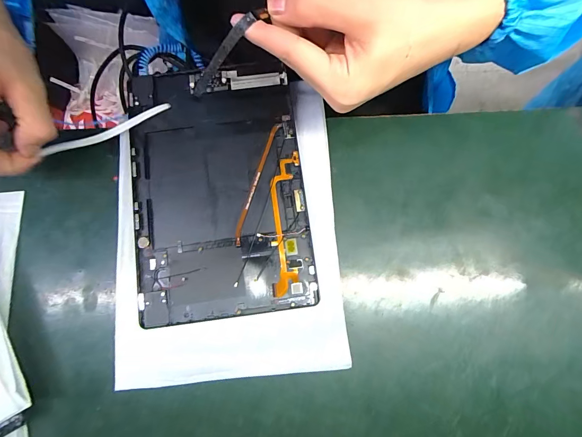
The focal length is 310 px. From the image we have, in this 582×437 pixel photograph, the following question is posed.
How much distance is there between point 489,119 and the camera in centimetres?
30.1

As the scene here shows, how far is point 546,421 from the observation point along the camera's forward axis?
258 mm

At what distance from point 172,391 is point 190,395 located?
0.015 meters

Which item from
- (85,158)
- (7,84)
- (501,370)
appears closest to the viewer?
(7,84)

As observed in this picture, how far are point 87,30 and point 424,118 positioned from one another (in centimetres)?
60.6

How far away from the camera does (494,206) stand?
0.287 m

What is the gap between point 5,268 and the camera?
27.1 cm

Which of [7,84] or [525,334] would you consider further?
[525,334]

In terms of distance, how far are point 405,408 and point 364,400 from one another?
3.4 cm

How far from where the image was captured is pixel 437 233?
285 millimetres

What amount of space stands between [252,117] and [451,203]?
0.672 ft

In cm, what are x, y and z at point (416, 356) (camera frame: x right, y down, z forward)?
(10.8, 11.9, 26.8)

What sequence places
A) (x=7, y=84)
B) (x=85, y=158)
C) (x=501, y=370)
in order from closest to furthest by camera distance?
(x=7, y=84) → (x=501, y=370) → (x=85, y=158)

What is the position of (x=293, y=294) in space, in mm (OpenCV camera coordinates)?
(2, 66, 270)

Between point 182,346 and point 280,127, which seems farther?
point 280,127

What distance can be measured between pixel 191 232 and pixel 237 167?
7.2 centimetres

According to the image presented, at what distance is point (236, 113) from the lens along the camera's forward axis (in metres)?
0.304

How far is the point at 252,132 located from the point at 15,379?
10.77 inches

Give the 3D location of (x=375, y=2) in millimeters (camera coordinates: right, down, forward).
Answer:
(51, -129, 187)

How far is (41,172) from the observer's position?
29.8cm

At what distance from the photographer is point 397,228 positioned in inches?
11.26

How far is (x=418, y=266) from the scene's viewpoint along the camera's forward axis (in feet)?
0.921

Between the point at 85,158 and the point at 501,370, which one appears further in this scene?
the point at 85,158
